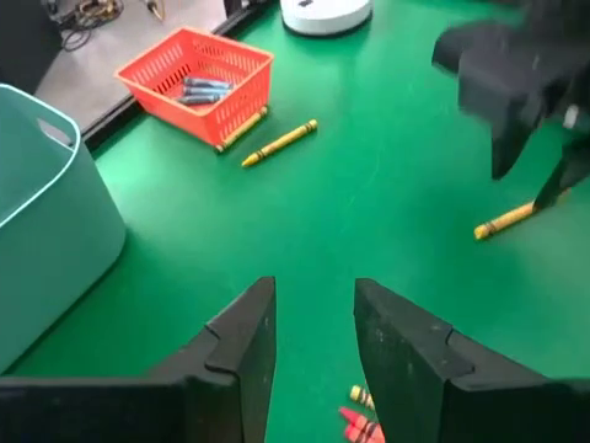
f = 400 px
**gripper axis vs the yellow crayon at pixel x=310, y=124: inside 4 centimetres?**
Yes.

**How far should I advance the hand so its fingertips are level with the yellow crayon at pixel x=310, y=124?**
The forward distance from the fingertips along the gripper's pointing direction to the yellow crayon at pixel x=310, y=124 is 33.5 centimetres.

**what depth is the teal bin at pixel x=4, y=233 at**
The depth of the teal bin is 24.7 centimetres.

**What's the sideways correction so the jaws line up with the teal bin?**
Laterally, the teal bin lies away from the gripper tips by 18.4 centimetres left.

